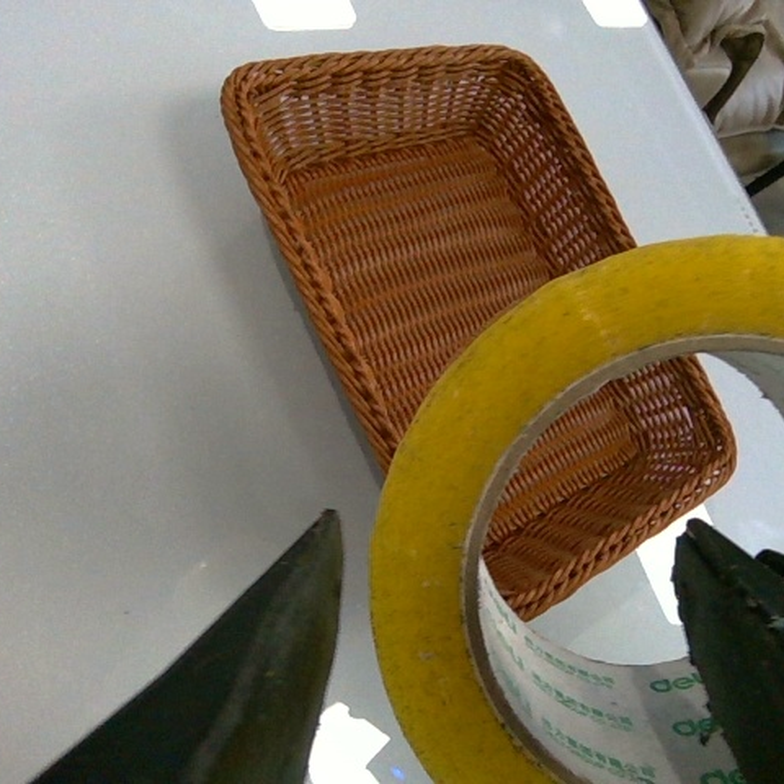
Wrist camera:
Verify: TCP axis passes within 4 cm of the basket near (397, 213). Return a boolean.

False

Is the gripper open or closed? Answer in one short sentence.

The gripper's fingers are open, with a wide gap between them.

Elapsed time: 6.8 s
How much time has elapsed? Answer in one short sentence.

The elapsed time is 6.8 s.

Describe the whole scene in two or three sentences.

A brown woven basket sits empty on a pale, smooth surface. A large roll of yellow tape is close to the camera, between two dark gripper fingers, and covers part of the basket. Some crumpled beige material is visible in the top right corner.

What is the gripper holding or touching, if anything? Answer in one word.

Tape

Find the depth of the basket near (397, 213). Measure in centimetres. Roughly is fine.

44

